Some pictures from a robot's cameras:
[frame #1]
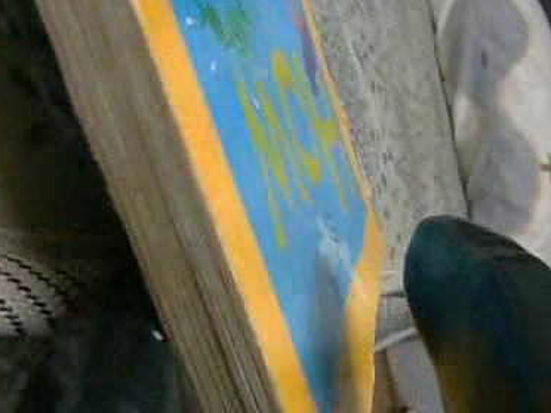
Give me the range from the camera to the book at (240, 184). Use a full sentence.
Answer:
From where the picture was taken, the book at (240, 184) is about 0.080 m away.
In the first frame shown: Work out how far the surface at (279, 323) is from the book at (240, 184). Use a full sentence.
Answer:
Measured in 3D, the distance from the surface at (279, 323) to the book at (240, 184) is 0.019 m.
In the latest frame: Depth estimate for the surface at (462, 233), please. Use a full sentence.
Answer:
The camera is separated from the surface at (462, 233) by 0.095 m.
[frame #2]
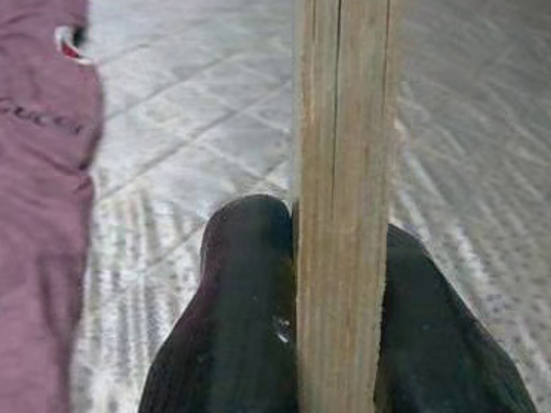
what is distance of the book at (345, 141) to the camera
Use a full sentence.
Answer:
The book at (345, 141) lies at roughly 0.061 m from the camera.
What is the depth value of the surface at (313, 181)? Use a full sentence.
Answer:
Looking through the camera, the surface at (313, 181) is about 0.062 m away.
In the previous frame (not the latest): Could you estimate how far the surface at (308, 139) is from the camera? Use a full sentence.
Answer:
The range from the camera to the surface at (308, 139) is 0.124 m.
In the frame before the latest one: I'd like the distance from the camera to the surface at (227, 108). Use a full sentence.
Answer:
The distance from the camera to the surface at (227, 108) is 0.084 m.
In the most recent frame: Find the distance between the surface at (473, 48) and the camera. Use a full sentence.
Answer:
In camera coordinates, the surface at (473, 48) has a depth of 1.034 m.
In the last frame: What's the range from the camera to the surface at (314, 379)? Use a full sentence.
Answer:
The camera is separated from the surface at (314, 379) by 0.063 m.
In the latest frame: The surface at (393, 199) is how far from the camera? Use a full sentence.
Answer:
The estimated depth of the surface at (393, 199) from the camera is 0.671 m.
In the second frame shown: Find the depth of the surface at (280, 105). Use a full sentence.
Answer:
The camera is separated from the surface at (280, 105) by 0.780 m.
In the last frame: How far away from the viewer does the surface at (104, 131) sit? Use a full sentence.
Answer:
The z-distance from the camera to the surface at (104, 131) is 0.676 m.
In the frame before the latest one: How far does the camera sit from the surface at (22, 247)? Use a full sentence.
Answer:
The distance from the camera to the surface at (22, 247) is 0.085 m.
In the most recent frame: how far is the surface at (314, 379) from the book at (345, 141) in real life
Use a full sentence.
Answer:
The estimated distance from the surface at (314, 379) to the book at (345, 141) is 0.025 m.
